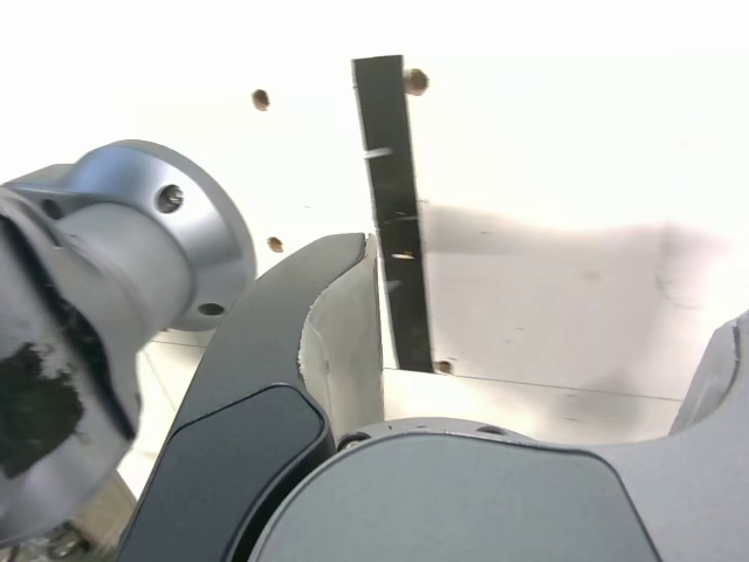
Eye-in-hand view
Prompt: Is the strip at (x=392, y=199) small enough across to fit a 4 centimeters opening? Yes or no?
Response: yes

